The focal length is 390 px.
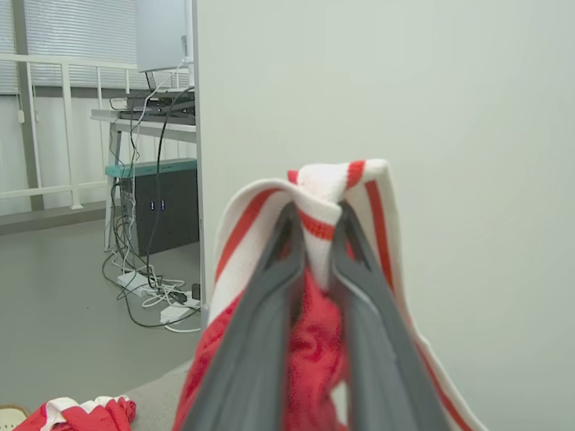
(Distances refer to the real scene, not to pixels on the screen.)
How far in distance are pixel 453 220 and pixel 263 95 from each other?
51.6cm

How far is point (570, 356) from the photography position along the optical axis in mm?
509

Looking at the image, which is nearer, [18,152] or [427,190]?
[427,190]

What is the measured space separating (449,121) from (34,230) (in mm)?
3413

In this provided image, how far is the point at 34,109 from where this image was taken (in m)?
2.820

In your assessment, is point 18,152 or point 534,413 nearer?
point 534,413

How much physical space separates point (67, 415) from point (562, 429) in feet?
2.430

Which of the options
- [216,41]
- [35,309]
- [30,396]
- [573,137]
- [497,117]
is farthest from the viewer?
[35,309]

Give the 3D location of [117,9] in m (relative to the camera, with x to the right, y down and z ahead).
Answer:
(-1.154, -1.399, 2.589)

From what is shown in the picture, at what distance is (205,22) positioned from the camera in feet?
3.242

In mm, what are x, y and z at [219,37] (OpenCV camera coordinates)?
(-174, -457, 965)

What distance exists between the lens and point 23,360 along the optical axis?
4.875 ft

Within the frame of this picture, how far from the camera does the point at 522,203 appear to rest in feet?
1.751

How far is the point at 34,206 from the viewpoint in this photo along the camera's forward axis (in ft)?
9.786

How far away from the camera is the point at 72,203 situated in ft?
10.186

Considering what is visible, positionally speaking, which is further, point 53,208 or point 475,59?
point 53,208

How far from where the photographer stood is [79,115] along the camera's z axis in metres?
2.941

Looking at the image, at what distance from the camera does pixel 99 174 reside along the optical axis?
117.32 inches

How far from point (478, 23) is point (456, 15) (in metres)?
0.038

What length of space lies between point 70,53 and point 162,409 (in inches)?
113.83

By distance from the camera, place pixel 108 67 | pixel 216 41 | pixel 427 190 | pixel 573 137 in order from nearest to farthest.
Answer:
pixel 573 137 → pixel 427 190 → pixel 216 41 → pixel 108 67

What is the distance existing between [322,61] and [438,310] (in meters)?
0.525

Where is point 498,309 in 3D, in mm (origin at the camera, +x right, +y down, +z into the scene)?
(328, 147, 573)
